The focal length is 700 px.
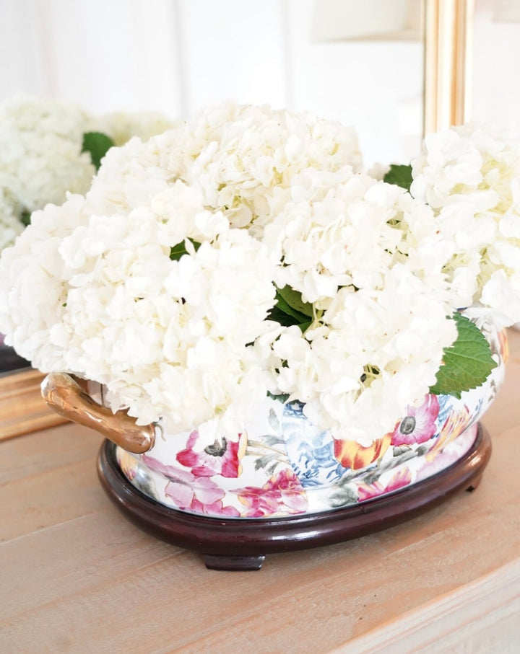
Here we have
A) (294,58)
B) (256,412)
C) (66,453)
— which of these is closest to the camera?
(256,412)

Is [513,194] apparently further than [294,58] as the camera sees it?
No

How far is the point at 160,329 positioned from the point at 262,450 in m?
0.15

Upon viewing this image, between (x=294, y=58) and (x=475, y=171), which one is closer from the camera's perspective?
(x=475, y=171)

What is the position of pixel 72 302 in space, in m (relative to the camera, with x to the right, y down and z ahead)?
(-0.13, -0.02, 0.47)

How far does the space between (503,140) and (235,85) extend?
516mm

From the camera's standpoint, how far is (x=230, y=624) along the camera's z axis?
543 mm

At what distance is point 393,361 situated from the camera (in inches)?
19.4

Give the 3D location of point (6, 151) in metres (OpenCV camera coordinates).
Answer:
(-0.32, -0.22, 0.87)

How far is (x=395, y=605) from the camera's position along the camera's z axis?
1.80 feet

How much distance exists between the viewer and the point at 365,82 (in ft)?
3.75

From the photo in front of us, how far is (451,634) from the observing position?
592 millimetres

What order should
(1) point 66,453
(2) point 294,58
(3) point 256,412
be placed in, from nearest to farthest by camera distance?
(3) point 256,412, (1) point 66,453, (2) point 294,58

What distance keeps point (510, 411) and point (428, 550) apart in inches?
12.1

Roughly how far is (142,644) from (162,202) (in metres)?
0.33

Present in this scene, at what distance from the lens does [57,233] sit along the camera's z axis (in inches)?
22.1

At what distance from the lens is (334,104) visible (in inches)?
44.1

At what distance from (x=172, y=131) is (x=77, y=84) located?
11.2 inches

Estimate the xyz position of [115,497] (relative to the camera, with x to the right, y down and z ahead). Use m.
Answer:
(-0.14, 0.16, 0.66)

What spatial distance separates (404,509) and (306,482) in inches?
4.3

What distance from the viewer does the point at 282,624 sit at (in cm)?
54

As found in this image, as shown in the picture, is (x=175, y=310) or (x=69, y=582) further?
(x=69, y=582)

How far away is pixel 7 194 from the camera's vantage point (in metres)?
0.88
